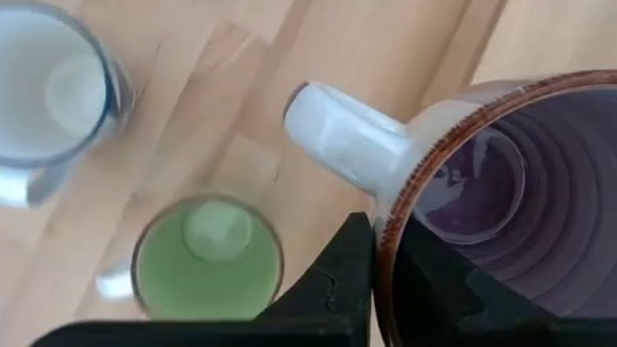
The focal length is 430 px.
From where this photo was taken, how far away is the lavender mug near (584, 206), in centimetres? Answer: 12.9
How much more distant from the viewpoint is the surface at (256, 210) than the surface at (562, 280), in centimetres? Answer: 23.3
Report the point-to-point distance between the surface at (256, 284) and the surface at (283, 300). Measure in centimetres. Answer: 24.2
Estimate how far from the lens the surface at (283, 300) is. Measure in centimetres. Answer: 6.5
